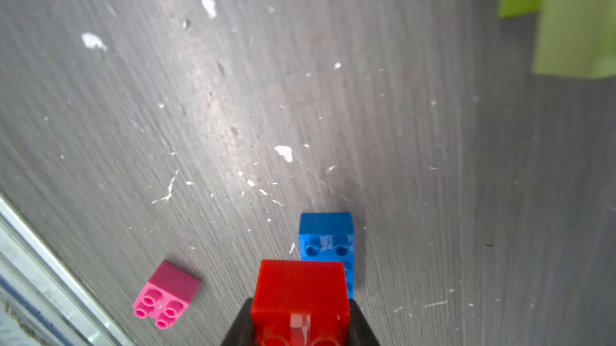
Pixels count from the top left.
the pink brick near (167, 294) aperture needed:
3 centimetres
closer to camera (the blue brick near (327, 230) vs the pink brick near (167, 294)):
The blue brick
